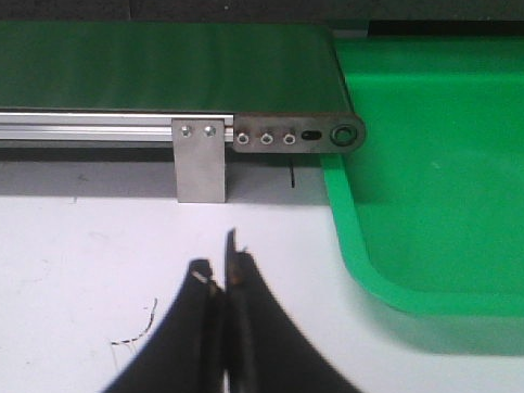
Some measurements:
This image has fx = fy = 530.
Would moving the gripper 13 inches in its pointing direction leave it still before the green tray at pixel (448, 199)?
no
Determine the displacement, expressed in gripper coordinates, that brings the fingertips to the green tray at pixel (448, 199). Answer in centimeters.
The gripper should go 15.5 centimeters right, 8.7 centimeters down and 23.3 centimeters forward.
